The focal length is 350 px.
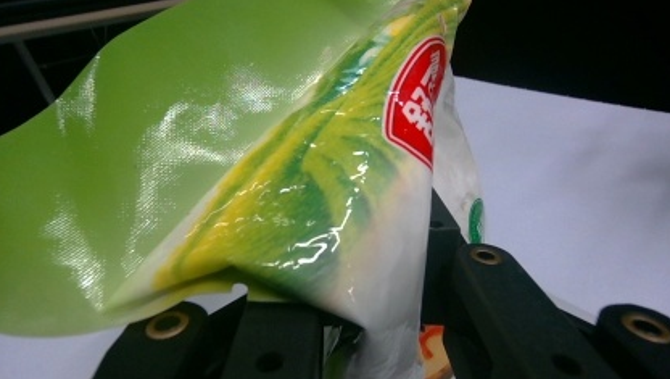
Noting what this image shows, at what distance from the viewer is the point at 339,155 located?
7.1 centimetres

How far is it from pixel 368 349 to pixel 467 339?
0.02 metres

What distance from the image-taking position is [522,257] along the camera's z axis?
267mm

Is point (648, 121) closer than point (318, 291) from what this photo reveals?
No

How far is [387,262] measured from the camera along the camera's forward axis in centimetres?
6.6

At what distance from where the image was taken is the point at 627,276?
0.799ft

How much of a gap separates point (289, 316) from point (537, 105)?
533 millimetres

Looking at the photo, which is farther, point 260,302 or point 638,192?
point 638,192

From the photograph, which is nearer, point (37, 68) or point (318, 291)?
point (318, 291)

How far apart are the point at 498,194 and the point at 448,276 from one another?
288 millimetres

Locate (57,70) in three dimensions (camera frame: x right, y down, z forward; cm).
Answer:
(-104.3, -44.8, 130.9)

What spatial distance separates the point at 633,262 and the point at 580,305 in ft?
0.22

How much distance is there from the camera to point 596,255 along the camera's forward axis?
26.1 centimetres

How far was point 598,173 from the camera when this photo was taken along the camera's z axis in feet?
1.13

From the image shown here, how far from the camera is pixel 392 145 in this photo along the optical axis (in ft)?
0.24

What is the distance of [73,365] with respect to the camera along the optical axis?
0.23 m

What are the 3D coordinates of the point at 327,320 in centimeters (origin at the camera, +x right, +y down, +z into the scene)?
(-0.1, 2.4, 6.4)
